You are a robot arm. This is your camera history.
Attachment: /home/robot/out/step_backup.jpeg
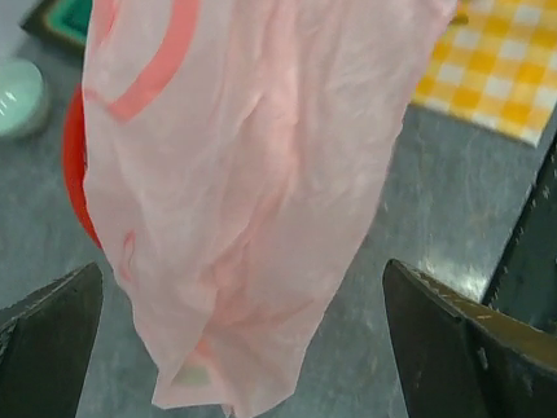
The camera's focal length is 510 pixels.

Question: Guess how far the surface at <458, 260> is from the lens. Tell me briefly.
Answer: The surface at <458, 260> sits about 0.526 m away.

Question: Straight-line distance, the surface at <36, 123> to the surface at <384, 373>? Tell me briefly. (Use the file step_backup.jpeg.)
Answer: Around 0.511 m.

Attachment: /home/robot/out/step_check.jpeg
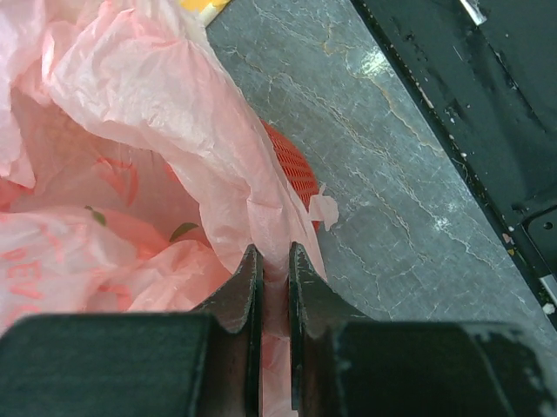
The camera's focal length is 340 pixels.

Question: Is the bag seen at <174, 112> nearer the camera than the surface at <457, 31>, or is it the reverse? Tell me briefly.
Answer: The bag seen at <174, 112>, I think.

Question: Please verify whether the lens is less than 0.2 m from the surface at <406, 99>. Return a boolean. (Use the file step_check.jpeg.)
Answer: false

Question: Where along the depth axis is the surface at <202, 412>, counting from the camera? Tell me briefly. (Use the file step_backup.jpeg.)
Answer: I'd say 0.520 m.

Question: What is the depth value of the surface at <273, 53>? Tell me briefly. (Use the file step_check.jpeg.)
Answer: Around 0.339 m.

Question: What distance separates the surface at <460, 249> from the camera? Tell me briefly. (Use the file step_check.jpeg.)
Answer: Roughly 0.312 m.

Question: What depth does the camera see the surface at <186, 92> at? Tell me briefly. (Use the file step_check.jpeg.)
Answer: Looks like 0.132 m.

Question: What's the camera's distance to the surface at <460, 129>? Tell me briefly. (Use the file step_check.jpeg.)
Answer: The depth is 0.292 m.

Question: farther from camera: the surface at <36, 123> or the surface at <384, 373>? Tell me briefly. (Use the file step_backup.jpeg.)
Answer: Looks like the surface at <36, 123>.

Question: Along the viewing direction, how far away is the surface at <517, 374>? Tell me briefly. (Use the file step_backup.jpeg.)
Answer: Somewhere near 0.077 m.

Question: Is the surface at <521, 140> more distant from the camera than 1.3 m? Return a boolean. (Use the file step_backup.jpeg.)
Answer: false

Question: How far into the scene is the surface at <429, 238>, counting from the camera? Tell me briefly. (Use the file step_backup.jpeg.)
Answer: Maybe 0.538 m.

